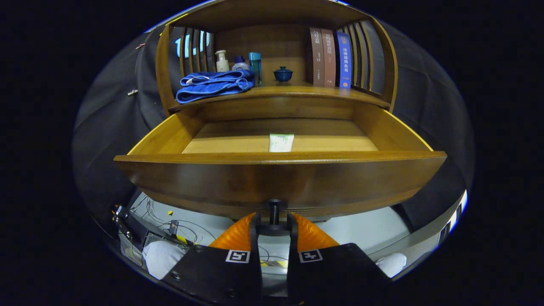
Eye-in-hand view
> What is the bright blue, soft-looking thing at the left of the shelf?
It looks like a folded blue towel.
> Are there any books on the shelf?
Yes, some thick books stand upright on the right side of the shelf.
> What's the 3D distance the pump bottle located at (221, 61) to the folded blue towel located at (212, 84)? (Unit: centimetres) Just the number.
21.6
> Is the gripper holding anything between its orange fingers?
Its fingers seem to be at the knob on the front of the wooden drawer.
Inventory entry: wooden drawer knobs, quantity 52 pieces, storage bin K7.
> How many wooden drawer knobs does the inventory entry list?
The entry lists 52 pieces.
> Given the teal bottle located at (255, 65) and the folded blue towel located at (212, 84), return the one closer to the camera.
folded blue towel
